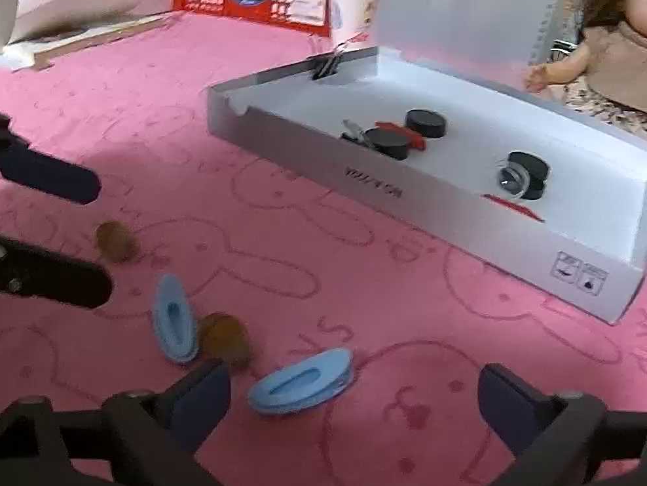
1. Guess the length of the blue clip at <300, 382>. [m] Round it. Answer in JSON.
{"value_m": 0.04}
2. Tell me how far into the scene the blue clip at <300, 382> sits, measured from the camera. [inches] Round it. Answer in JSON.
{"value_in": 7}
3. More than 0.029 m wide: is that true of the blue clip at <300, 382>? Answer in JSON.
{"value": false}
